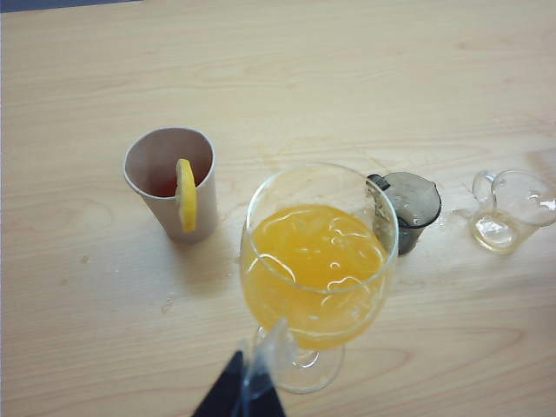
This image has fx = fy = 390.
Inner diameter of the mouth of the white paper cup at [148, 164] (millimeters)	68
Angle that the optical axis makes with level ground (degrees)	57
